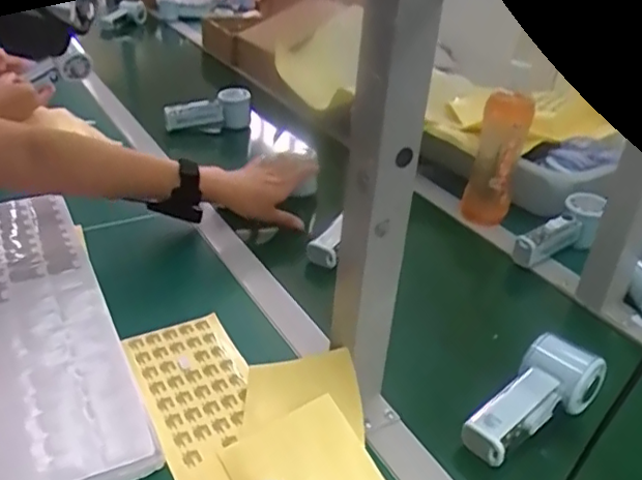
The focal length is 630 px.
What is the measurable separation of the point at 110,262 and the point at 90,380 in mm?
333

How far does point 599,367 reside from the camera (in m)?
0.574

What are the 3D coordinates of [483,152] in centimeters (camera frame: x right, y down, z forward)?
(22.1, -12.0, 86.6)

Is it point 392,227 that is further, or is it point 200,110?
point 200,110

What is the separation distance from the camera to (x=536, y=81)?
119.2 cm

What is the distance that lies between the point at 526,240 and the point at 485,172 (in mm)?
120

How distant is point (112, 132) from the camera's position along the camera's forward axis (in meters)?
1.189

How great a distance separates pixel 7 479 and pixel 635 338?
653mm

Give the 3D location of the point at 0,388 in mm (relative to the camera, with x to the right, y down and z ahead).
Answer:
(-272, 126, 538)

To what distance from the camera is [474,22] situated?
140.5 cm

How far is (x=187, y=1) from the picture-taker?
203.5cm

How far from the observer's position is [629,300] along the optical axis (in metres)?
0.736

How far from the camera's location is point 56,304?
0.648 metres

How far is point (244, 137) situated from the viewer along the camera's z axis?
1251mm

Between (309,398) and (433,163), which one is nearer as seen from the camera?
(309,398)

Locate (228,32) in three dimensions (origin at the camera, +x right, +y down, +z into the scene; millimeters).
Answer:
(-227, -509, 1553)

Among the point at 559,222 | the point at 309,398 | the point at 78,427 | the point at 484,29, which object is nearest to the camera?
the point at 78,427

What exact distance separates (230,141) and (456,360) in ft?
1.945

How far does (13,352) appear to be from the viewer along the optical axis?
587 millimetres

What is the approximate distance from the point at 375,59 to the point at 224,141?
2.727ft

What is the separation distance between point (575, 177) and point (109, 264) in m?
0.665

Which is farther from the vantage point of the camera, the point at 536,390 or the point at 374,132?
the point at 536,390

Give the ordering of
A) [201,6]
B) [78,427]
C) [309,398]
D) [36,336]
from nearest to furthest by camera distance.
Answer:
[78,427]
[309,398]
[36,336]
[201,6]
